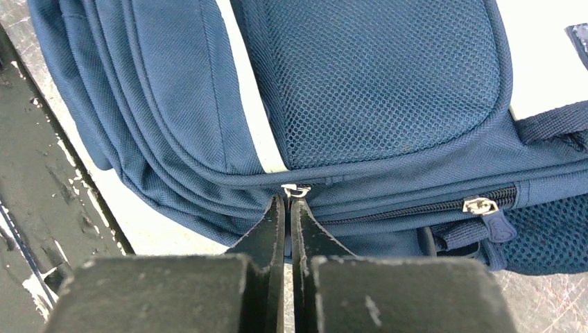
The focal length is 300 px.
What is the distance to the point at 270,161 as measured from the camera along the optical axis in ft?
0.405

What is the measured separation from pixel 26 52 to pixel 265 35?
228 mm

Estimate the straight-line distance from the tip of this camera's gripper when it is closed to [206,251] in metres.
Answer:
0.118

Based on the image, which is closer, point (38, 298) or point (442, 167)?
point (442, 167)

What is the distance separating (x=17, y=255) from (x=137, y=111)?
0.178 m

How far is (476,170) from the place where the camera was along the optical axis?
12.8 centimetres

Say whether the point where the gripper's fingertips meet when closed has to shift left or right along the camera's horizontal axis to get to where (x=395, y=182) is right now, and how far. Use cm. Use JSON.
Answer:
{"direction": "right", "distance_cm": 4.6}

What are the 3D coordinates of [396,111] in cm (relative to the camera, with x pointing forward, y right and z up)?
(12.7, 4.4, 2.4)

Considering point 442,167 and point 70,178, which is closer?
point 442,167

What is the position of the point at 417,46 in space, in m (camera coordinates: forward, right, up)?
(0.131, 0.055, 0.053)

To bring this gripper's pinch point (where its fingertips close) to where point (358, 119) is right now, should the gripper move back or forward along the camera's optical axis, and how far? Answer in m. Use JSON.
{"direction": "back", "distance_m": 0.022}

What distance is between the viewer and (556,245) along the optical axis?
0.139m

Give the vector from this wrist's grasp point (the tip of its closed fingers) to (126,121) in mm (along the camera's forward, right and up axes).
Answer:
(1, -82, 40)

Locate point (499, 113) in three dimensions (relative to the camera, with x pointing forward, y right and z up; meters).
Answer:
(0.122, 0.085, 0.022)

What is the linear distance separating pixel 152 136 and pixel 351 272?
133 millimetres

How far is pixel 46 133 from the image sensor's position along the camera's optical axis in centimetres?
23.4

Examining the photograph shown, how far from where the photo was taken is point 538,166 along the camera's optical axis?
0.420 ft

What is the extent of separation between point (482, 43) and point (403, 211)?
80 mm

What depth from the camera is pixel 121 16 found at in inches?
6.17

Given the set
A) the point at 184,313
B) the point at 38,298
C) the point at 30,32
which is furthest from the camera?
the point at 30,32

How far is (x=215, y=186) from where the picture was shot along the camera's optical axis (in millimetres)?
142

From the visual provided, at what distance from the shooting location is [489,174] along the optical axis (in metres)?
0.129

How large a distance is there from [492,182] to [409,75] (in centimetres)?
5.9

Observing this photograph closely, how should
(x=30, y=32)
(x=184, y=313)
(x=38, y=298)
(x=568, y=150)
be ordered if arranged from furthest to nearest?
(x=30, y=32) → (x=38, y=298) → (x=568, y=150) → (x=184, y=313)

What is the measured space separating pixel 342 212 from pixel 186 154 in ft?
0.248

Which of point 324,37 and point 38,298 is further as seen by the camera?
point 38,298

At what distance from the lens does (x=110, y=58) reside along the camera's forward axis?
16.1 centimetres
